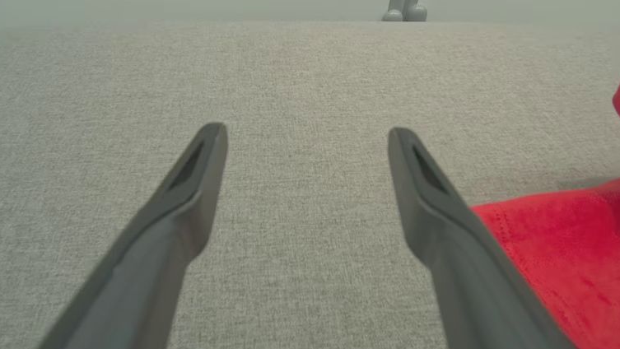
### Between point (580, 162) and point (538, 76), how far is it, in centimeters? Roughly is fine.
Just about 11cm.

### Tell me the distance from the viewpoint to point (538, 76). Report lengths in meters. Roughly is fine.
Point (538, 76) sits about 0.34m away.

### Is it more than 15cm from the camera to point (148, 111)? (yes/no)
yes

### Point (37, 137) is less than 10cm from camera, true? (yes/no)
no

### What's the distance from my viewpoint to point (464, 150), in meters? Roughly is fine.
It's 0.27m away.

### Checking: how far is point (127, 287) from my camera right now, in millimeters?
About 66mm.

